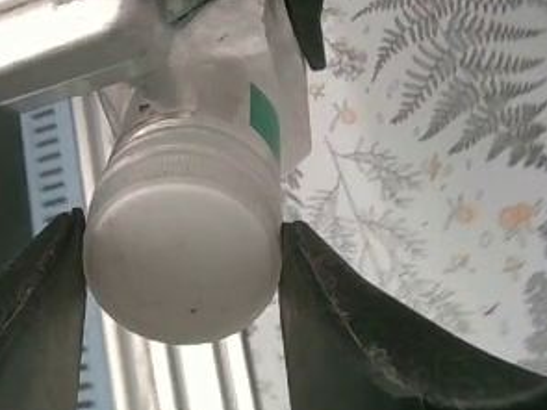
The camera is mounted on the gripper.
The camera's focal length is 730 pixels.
From the white cap at <177, 234>, how far is the slim bottle at <251, 89>? Use cm.
=> 5.8 cm
From the surface at <154, 345>, how far is the surface at <418, 143>? Use cm.
=> 20.3 cm
From the surface at <38, 282>, how far is the surface at <336, 370>? Use cm.
=> 4.7 cm
